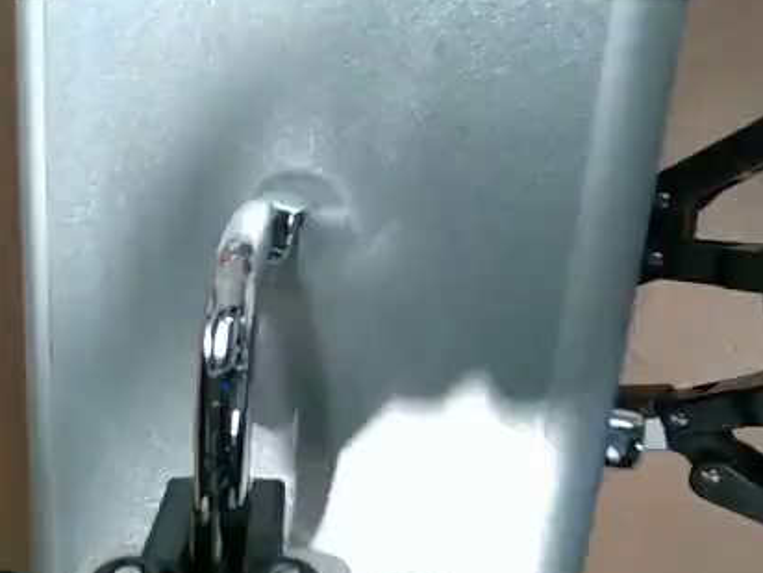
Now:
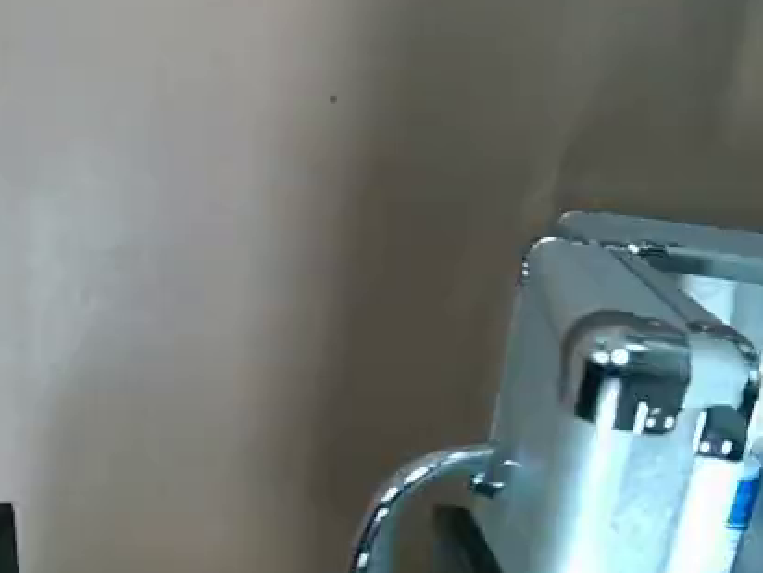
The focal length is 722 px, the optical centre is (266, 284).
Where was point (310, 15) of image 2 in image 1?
out of view
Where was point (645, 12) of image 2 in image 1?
out of view
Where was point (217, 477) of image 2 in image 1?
out of view
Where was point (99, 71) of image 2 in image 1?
out of view
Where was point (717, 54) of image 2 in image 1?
out of view
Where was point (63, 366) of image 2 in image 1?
out of view
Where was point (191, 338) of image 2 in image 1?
out of view
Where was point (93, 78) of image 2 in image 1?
out of view
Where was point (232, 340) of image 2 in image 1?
out of view
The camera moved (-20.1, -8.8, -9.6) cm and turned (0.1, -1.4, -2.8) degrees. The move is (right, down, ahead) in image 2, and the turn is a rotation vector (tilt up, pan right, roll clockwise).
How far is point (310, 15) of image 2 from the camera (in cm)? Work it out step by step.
In image 1: out of view, so can't triangulate
Depth ≈ 40.8 cm
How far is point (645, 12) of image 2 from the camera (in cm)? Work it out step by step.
In image 1: out of view, so can't triangulate
Depth ≈ 39.9 cm
